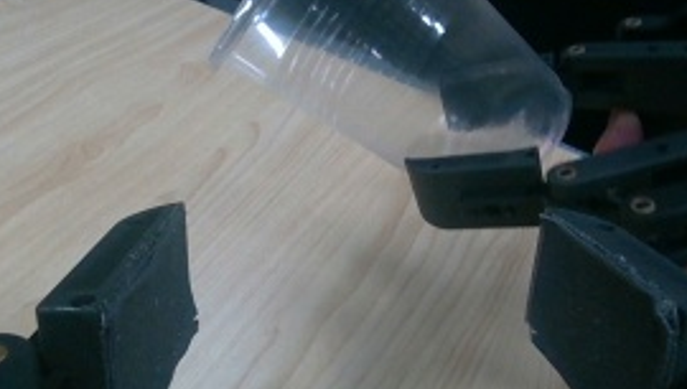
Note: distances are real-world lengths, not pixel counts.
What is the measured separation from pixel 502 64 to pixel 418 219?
0.494 ft

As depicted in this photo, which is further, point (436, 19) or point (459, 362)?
point (459, 362)

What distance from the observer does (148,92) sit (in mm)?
358

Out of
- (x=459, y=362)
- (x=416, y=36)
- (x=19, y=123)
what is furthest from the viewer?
(x=19, y=123)

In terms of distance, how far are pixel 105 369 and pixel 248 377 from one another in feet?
0.543

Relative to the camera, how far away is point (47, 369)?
6.7cm

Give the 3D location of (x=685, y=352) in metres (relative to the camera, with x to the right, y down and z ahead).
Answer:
(0.043, 0.020, 0.070)

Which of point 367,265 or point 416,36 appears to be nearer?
point 416,36

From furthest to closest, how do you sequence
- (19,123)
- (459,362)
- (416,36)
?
1. (19,123)
2. (459,362)
3. (416,36)

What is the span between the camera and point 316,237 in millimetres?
287

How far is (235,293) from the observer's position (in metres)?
0.253

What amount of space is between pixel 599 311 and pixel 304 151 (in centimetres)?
26.4

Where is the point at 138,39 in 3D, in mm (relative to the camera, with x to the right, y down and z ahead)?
(-151, -114, 403)

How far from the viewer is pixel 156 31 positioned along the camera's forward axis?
41.5 cm

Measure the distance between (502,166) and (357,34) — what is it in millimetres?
54

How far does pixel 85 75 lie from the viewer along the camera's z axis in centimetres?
36.1

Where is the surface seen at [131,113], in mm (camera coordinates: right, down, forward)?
(-133, -51, 340)

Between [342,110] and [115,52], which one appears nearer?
[342,110]

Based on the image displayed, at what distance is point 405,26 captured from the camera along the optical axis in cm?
15.0

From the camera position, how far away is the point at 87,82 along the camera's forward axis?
1.167 ft

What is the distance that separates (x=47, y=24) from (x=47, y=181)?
0.575 feet

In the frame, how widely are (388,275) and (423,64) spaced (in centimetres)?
14.1

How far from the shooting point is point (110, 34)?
40.4 cm
